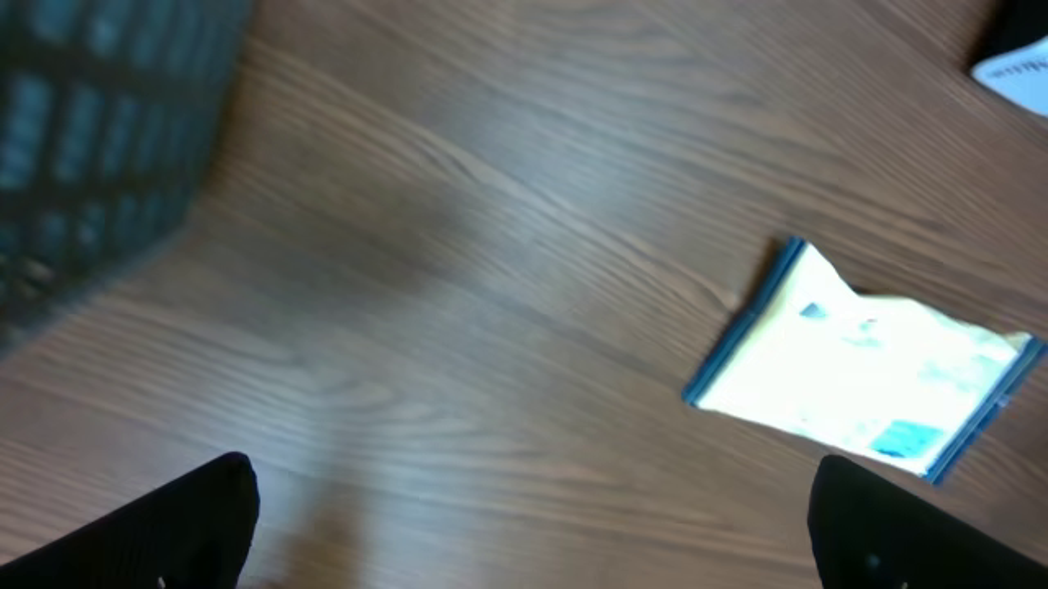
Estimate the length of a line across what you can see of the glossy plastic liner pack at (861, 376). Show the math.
Actual size ≈ 12.5 cm
Edges: (832, 446), (895, 297)
Apparent size = √((895 - 832)² + (446 - 297)²) = 162 px
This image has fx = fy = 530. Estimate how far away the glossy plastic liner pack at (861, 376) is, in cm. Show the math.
Depth = focal length × actual size / apparent size = 530 × 12.5 / 162 = 40.9 cm
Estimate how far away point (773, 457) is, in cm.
42.5
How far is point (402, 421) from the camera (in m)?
0.359
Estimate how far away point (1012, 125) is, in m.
0.390
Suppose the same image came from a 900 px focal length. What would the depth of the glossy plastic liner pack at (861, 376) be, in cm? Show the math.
Depth = focal length × actual size / apparent size = 900 × 12.5 / 162 = 69.4 cm
